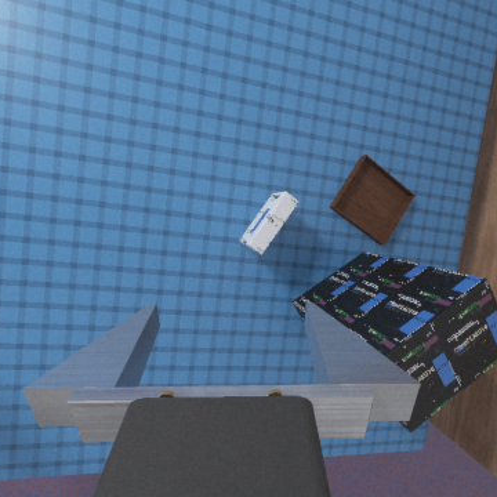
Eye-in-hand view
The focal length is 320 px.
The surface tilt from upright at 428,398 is 90 degrees.
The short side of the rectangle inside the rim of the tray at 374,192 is 99 millimetres.
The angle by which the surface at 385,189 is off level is 1 degree.
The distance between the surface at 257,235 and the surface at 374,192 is 245 millimetres.
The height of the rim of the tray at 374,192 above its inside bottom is 14 millimetres.
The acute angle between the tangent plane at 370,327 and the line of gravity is 0 degrees.
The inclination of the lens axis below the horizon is 76 degrees.
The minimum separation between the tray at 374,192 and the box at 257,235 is 80 millimetres.
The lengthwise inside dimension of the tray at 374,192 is 115 millimetres.
